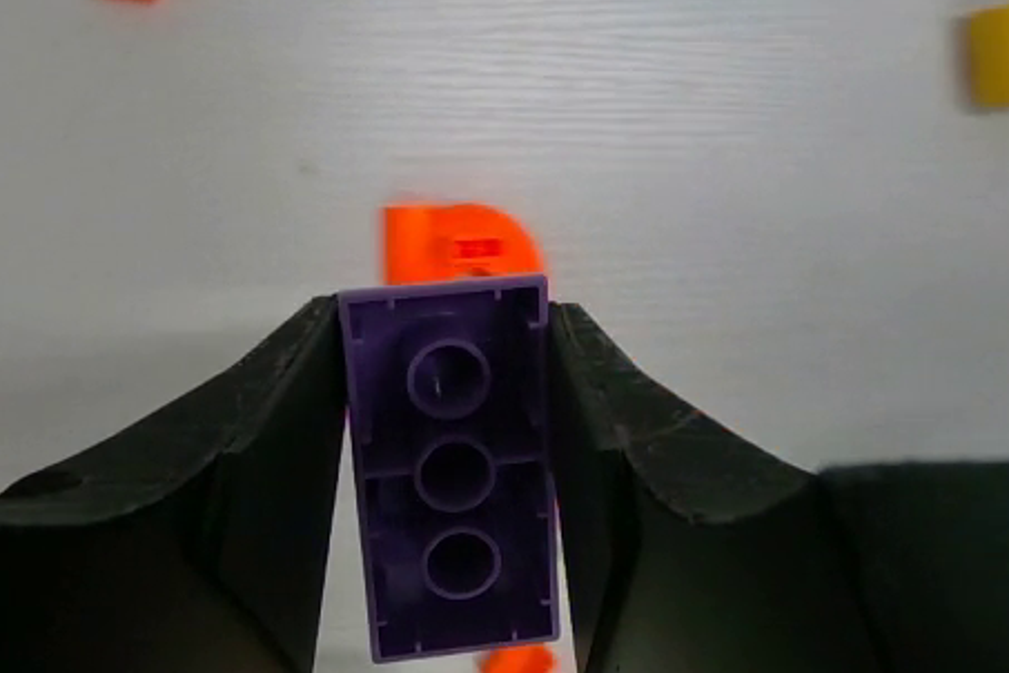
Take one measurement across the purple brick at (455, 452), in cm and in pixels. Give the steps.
Physical span: about 6.1 cm
Opposite edges: (442, 283), (472, 650)
Apparent span = sqrt((472 - 442)^2 + (650 - 283)^2) = 368 px
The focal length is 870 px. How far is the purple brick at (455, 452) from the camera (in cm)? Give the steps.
Distance = focal length * physical span / apparent span = 870 * 6.1 / 368 = 14.4 cm
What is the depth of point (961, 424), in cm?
29.0
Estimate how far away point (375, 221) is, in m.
0.246
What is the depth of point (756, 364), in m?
0.273
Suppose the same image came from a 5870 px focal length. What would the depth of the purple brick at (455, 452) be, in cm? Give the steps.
Distance = focal length * physical span / apparent span = 5870 * 6.1 / 368 = 97.3 cm
